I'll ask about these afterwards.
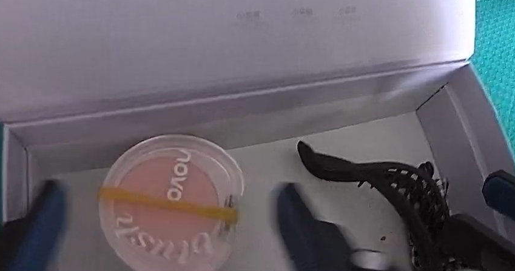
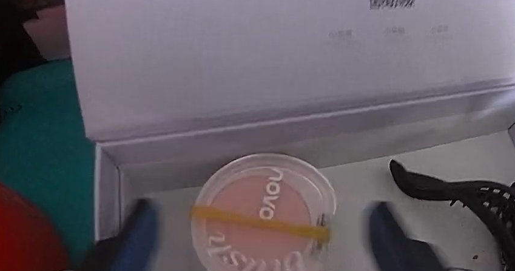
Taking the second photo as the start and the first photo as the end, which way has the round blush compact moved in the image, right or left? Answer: left
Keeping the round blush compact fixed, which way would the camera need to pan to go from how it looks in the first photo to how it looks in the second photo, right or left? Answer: left
